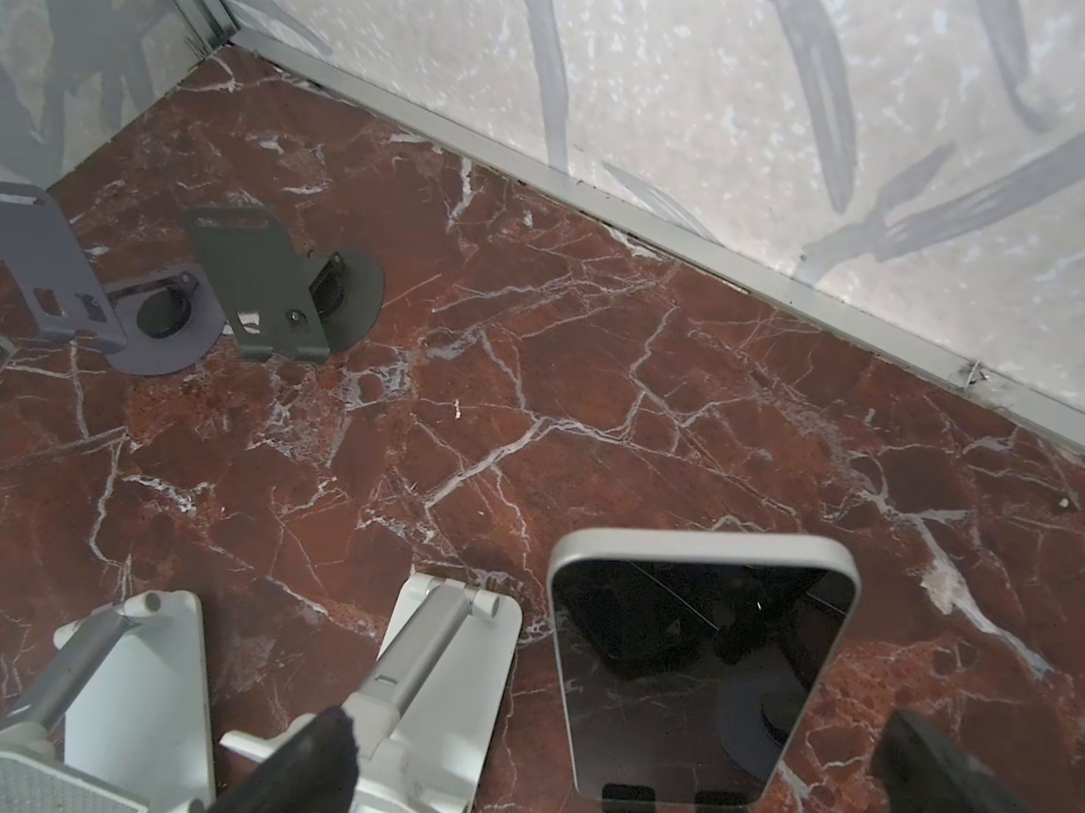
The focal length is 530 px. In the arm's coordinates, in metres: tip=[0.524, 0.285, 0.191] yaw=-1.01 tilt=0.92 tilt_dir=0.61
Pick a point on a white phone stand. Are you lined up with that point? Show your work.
White phone stand: at (2, 810)
Where the gripper would land if lowered straight down: (630, 724)
Error right in the picture ≈ -0.224 m
Error up in the picture ≈ -0.028 m
Picture right, in the arm's axes = (cos(yaw), sin(yaw)) = (cos(-1.01), sin(-1.01)) = (0.532, -0.847)
Picture up, in the arm's axes = (-sin(yaw), cos(yaw)) = (0.847, 0.532)
Move = error right * picture right + error up * picture up = -0.224 * (0.532, -0.847) + (-0.028) * (0.847, 0.532) = (-0.143, 0.175) m
Goal = tip + move = (0.524, 0.285) + (-0.143, 0.175) = (0.381, 0.460) m
Length of the move = sqrt((-0.143)^2 + 0.175^2) = 0.226 m
Lined up (within 0.02 m)? 0.226 >= 0.02, so no
